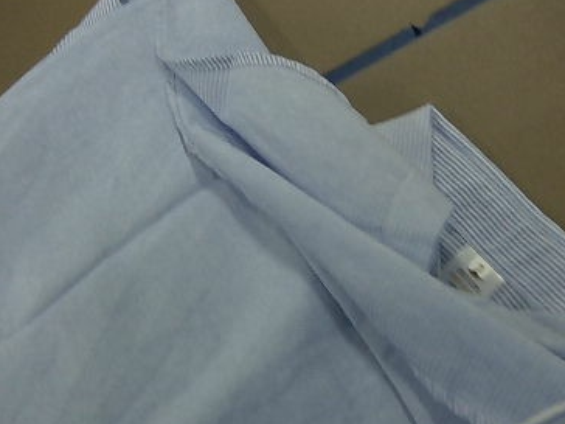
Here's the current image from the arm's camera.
The image puts point [553, 92] at a depth of 36.4 centimeters.
The camera is separated from point [305, 27] by 42.3 centimeters.
Measured point to point, point [388, 117] and point [312, 389] are 14.8 centimeters apart.
From the look of it, point [463, 193] is 36.2 centimeters from the camera.
